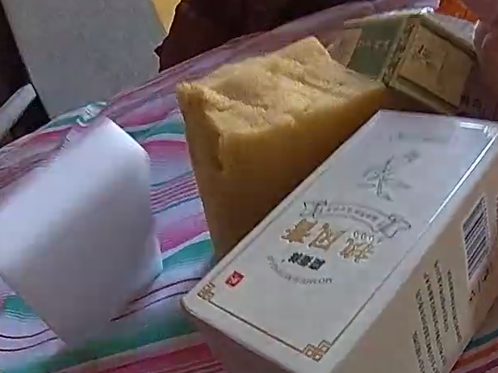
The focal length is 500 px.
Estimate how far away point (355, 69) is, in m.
0.194
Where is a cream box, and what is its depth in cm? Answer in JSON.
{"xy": [370, 269], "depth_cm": 11.2}
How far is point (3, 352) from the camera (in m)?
0.218
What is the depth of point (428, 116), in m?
0.153
